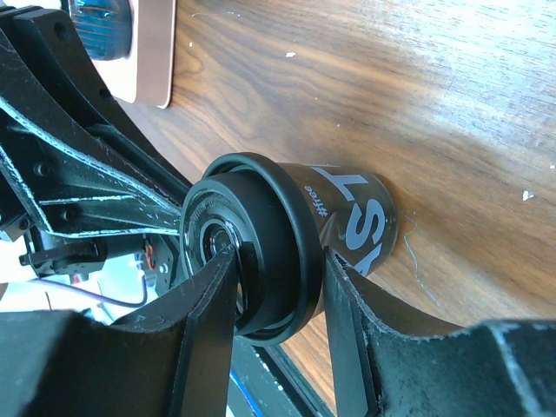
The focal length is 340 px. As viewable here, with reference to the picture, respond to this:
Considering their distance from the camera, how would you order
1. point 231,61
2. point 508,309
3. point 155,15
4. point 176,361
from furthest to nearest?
point 155,15
point 231,61
point 508,309
point 176,361

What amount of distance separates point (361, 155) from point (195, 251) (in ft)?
0.38

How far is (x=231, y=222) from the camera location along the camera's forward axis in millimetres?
139

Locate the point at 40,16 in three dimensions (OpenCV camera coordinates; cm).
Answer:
(-10.7, -8.7, 14.8)

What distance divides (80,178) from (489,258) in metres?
0.21

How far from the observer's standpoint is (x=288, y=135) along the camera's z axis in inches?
10.13

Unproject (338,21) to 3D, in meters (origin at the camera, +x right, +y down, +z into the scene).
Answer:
(0.033, -0.118, 0.208)

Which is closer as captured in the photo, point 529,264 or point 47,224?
point 529,264

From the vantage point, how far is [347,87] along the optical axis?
211 mm

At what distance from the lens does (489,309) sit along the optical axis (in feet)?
0.56

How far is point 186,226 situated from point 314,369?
0.18m

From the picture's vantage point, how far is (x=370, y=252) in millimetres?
178

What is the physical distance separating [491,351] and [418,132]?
0.17 meters

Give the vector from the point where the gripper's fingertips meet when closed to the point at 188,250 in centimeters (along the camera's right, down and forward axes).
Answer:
(-4.6, 0.0, 1.8)

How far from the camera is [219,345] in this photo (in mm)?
97

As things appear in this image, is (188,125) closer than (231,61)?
No

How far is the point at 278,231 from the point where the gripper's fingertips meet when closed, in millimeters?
22

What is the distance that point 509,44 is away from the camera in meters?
0.15

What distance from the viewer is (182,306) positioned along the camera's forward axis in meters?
0.09

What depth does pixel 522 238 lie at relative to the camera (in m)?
0.15

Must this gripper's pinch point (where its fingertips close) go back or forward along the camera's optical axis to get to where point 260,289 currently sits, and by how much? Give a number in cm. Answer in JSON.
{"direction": "back", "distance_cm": 2.0}

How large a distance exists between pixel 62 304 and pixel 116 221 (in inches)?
29.64

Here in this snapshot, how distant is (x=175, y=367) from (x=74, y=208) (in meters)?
0.16

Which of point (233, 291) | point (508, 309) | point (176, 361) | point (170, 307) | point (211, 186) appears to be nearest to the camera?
point (176, 361)

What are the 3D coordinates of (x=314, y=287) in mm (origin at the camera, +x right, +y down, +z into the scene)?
(11, 29, 132)

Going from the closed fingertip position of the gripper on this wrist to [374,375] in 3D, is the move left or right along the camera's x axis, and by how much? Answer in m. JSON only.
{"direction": "right", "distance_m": 0.019}
